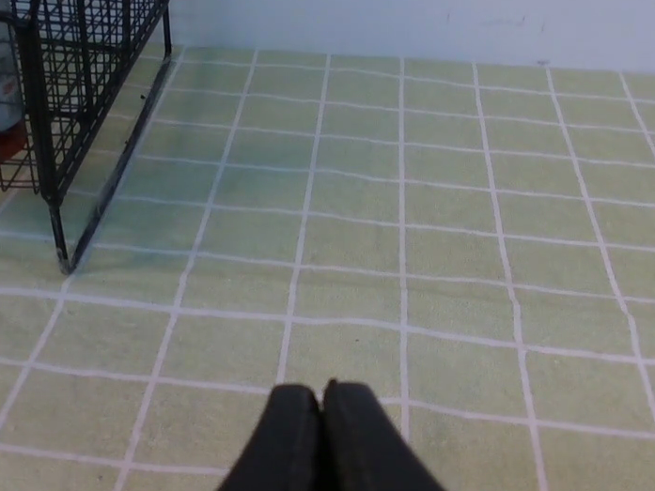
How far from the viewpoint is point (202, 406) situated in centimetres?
32.9

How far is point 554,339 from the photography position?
37.5cm

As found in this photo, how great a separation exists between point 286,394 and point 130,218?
0.326m

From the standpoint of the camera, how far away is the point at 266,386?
1.113ft

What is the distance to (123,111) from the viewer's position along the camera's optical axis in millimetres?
505

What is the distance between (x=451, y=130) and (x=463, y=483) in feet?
0.860

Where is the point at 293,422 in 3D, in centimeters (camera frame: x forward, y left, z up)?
(10.1, 0.4, -2.1)

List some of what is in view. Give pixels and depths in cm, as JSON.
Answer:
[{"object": "green checked tablecloth", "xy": [520, 249], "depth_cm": 42.7}]

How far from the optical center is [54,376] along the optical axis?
33.4 cm

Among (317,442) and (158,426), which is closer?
(317,442)

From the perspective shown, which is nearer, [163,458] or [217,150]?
[163,458]

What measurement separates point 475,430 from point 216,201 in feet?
0.604

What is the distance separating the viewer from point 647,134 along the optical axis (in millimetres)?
533

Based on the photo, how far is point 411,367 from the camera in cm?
35.4

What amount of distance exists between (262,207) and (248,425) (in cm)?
14.6

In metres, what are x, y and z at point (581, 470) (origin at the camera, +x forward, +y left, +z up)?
(0.319, -0.093, -0.082)

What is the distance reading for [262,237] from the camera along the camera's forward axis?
1.369ft

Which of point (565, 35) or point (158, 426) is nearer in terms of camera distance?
point (158, 426)
